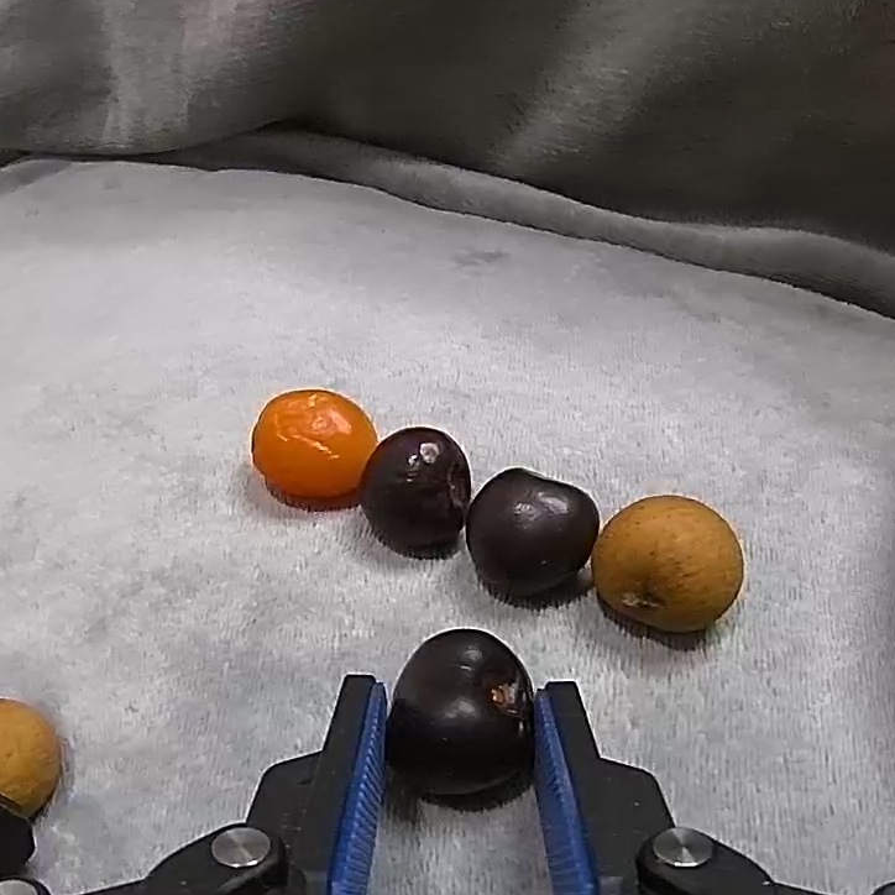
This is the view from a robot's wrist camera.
To move the brown fruit @ (668, 563) off the picture by the shortest route, should it be slid left or right?
Answer:
right
Is the brown fruit @ (668, 563) neither right of the centre nor in the exact middle of the photo?
Answer:
no
